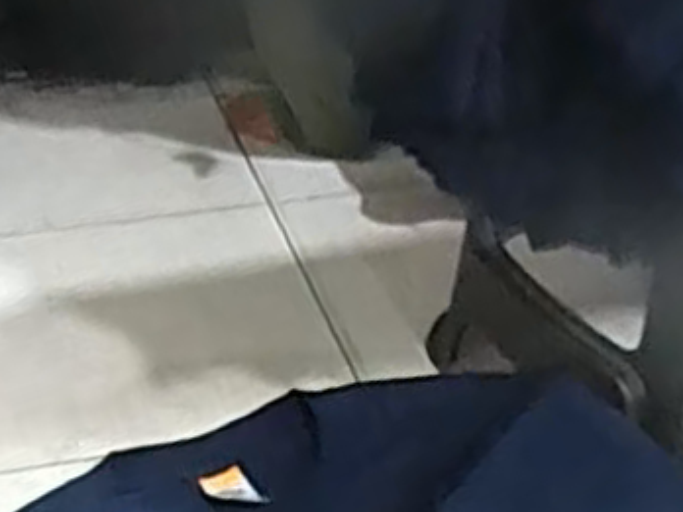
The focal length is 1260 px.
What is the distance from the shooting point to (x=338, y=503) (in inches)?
31.04

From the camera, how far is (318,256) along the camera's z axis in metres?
1.31

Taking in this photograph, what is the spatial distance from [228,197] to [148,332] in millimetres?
273

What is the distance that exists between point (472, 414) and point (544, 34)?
0.26 meters

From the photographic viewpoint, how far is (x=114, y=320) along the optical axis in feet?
3.91

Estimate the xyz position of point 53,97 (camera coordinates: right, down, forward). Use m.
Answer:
(-0.379, -0.210, 1.638)

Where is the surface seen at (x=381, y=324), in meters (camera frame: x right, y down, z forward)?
(0.040, 0.069, 1.290)

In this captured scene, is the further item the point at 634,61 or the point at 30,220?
the point at 30,220

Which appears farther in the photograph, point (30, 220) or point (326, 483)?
point (30, 220)

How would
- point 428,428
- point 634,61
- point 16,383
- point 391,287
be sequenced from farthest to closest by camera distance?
1. point 391,287
2. point 16,383
3. point 428,428
4. point 634,61

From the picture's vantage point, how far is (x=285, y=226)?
1354 mm

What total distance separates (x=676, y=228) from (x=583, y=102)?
161 mm

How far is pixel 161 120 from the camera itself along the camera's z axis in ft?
5.39

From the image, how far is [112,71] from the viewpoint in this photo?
1.63 metres

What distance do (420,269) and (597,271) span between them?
0.581 feet

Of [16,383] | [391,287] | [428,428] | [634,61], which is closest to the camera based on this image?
[634,61]

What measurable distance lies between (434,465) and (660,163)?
0.24 m

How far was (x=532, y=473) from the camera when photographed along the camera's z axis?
2.628 feet

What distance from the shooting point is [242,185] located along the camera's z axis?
1422 mm

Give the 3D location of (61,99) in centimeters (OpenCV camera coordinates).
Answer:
(-36.8, -20.7, 163.8)

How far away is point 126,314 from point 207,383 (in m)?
0.12

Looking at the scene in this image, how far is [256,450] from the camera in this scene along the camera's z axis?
0.82m

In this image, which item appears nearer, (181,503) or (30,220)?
(181,503)
